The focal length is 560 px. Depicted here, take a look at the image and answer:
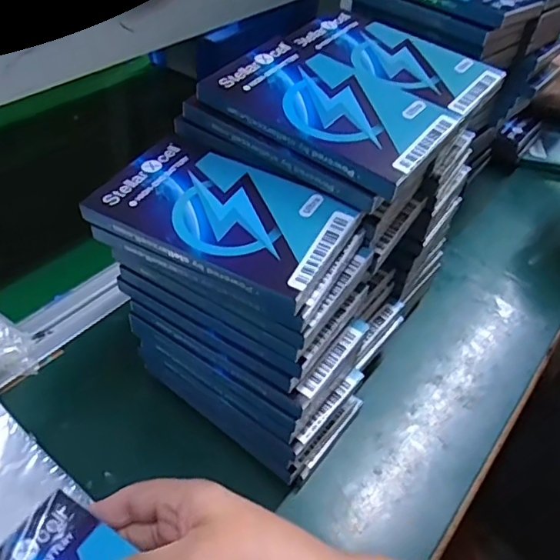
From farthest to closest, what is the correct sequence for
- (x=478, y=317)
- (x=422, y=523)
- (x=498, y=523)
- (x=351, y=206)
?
(x=498, y=523), (x=478, y=317), (x=422, y=523), (x=351, y=206)

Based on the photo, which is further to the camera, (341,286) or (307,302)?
(341,286)

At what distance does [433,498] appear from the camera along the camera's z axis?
37.6cm

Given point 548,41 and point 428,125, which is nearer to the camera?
point 428,125

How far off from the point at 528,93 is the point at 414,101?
0.270 meters

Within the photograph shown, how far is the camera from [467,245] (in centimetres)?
57.7

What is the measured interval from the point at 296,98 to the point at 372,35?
0.360 feet

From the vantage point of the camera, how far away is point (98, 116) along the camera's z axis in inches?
33.69

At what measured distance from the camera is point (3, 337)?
389mm

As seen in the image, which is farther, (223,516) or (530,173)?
(530,173)

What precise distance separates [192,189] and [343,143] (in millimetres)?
86

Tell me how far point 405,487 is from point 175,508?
0.173 metres

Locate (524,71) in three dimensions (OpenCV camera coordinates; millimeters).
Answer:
(228, -194, 525)

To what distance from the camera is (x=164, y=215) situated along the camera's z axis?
29.6 cm

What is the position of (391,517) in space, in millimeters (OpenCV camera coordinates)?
(73, 155, 367)

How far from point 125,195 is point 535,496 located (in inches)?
21.48

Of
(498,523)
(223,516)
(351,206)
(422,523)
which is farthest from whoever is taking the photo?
(498,523)

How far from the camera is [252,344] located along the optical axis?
0.313 metres

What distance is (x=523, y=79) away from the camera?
0.529 m

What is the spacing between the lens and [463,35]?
0.451 m

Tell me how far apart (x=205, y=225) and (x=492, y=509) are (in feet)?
1.746

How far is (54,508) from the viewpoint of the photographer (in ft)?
0.958

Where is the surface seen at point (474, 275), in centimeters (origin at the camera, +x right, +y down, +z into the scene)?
(18.9, -0.4, 54.8)
